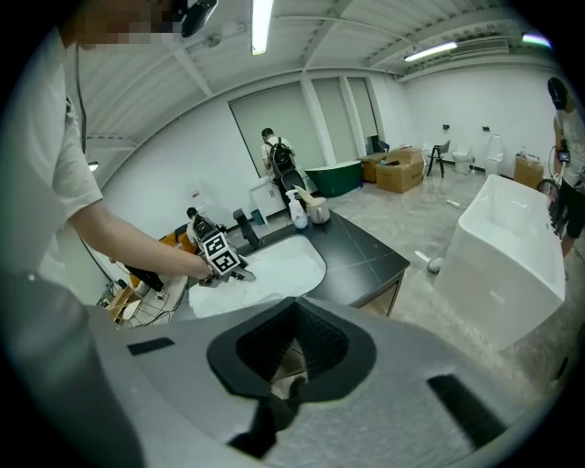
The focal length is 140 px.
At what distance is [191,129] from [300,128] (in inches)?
89.90

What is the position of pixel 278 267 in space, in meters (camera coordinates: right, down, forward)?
(-0.050, 0.131, 0.484)

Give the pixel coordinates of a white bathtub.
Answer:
[513,242]

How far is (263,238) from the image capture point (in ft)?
2.198

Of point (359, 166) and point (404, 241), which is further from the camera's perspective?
point (359, 166)

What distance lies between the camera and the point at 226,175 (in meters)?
2.632

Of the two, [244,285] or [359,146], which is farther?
[359,146]

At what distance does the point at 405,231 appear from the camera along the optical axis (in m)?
1.309

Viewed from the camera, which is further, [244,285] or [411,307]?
[411,307]

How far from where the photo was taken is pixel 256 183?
259.2 cm

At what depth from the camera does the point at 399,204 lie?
1.742m

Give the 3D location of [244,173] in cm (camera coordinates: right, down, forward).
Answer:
(-100.3, -120.9, 269.9)

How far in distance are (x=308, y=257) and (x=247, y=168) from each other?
9.163ft

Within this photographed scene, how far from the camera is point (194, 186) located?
2530mm

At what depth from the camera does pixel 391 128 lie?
8.807 feet

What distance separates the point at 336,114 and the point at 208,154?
2962mm

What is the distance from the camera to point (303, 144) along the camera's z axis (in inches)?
109.14

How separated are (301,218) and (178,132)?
3357 mm
